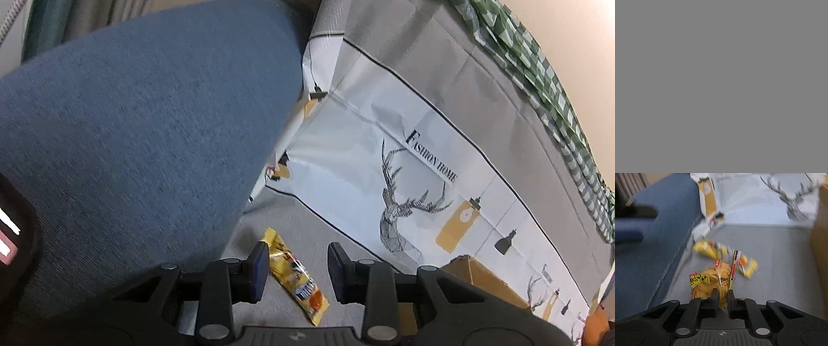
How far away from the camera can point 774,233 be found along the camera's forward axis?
296 millimetres

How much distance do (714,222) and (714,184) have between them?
0.143 metres

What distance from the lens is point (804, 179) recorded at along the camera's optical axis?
1.000ft

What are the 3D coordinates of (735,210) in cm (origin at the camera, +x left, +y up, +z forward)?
(-4.5, 15.4, 40.3)

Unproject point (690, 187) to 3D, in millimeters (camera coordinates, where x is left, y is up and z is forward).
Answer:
(87, 206, 339)

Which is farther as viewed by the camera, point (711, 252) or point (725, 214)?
point (725, 214)

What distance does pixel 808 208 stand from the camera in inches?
13.06

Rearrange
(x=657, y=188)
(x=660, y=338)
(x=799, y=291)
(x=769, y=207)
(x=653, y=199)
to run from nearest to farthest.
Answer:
(x=660, y=338) → (x=799, y=291) → (x=653, y=199) → (x=657, y=188) → (x=769, y=207)

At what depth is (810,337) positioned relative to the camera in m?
0.045

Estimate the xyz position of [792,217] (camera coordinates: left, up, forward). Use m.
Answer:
(-0.196, 0.116, 0.325)

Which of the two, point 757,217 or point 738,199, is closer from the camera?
point 757,217

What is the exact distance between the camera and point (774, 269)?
227 mm

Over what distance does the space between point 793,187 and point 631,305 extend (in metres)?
0.498

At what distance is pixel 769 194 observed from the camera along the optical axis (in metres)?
0.369

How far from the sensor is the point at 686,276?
0.874ft

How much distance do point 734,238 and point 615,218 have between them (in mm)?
255

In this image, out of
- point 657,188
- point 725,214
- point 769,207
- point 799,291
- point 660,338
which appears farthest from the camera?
point 725,214

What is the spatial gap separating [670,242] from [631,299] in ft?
0.487

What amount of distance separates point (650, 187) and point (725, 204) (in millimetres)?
249

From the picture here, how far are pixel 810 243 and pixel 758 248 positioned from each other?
118 millimetres

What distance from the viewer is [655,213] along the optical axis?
116 mm

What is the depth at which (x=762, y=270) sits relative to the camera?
0.233m

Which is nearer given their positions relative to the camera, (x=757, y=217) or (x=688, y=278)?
(x=688, y=278)
